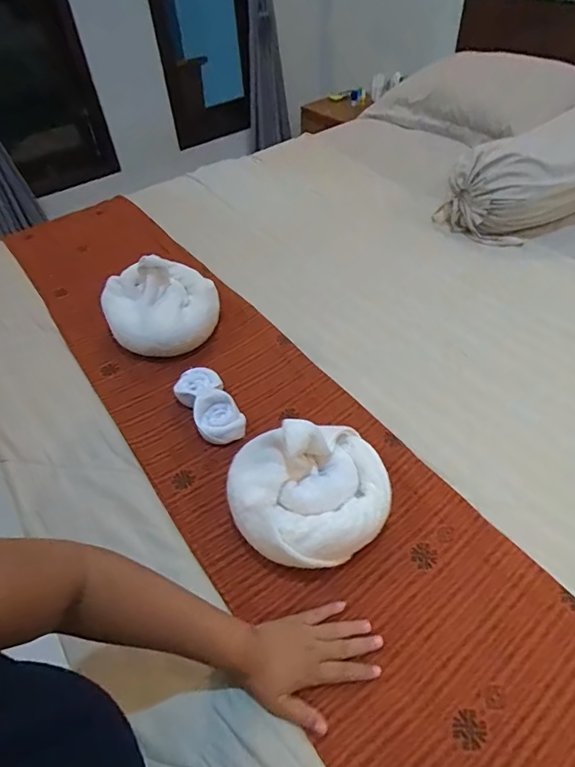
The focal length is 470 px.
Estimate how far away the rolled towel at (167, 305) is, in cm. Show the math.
Opposite edges: (100, 304), (220, 304)
Real size ≈ 22.1 cm
Size in the image = 220 - 100 = 120 px
Distance from the camera = focal length * real size / size in the image = 470 * 22.1 / 120 = 86.6 cm
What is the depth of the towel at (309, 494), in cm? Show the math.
Opposite edges: (226, 493), (392, 493)
Real size ≈ 20.9 cm
Size in the image = 392 - 226 = 166 px
Distance from the camera = focal length * real size / size in the image = 470 * 20.9 / 166 = 59.2 cm
